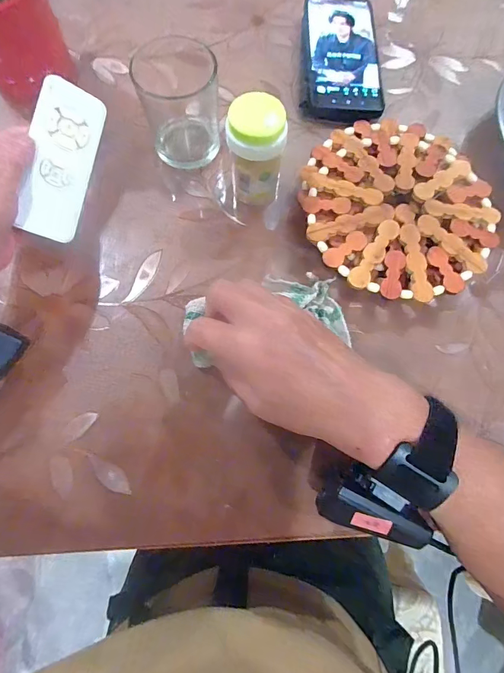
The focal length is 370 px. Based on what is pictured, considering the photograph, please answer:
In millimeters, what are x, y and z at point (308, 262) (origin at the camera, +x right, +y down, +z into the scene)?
(51, -66, 331)

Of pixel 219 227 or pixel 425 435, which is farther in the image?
pixel 219 227

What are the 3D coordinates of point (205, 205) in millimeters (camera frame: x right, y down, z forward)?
(-43, -123, 347)

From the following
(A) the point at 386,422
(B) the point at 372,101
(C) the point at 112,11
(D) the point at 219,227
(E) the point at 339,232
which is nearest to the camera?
(A) the point at 386,422

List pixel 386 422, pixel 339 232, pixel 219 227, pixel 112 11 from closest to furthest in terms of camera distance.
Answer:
1. pixel 386 422
2. pixel 339 232
3. pixel 219 227
4. pixel 112 11

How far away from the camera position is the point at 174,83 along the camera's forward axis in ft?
1.255

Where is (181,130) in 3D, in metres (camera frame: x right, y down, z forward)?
(-0.070, -0.205, 0.368)

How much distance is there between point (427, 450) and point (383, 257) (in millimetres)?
160

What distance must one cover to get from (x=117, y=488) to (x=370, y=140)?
1.195 feet

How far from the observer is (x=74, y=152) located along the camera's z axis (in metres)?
0.316

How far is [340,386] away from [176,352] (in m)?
0.145

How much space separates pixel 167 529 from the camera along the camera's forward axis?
0.263 metres

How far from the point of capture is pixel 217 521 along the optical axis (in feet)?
0.871

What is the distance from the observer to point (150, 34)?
415 millimetres

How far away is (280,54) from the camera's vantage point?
1.353 feet

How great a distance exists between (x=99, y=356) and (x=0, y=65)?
0.303 metres

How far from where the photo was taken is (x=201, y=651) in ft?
0.841

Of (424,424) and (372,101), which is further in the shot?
(372,101)

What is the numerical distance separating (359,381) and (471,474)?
0.083 m

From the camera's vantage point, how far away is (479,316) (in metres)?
0.315

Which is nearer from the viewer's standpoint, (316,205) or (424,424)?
(424,424)

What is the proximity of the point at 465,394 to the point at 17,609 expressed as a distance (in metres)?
1.122

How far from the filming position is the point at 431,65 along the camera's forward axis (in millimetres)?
417
